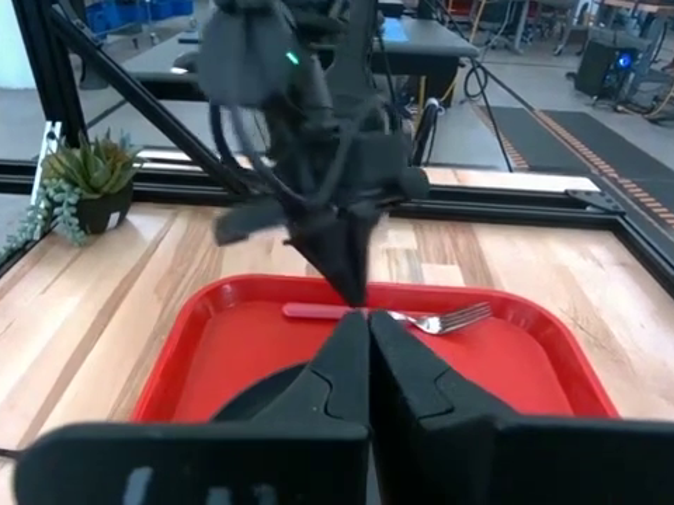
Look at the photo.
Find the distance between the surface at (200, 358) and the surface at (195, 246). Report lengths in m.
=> 0.18 metres.
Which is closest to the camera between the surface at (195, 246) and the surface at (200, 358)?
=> The surface at (200, 358).
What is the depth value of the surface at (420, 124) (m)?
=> 1.39 metres.
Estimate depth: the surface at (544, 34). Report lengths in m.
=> 5.62 metres.
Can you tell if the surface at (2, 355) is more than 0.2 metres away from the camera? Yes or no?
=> Yes.
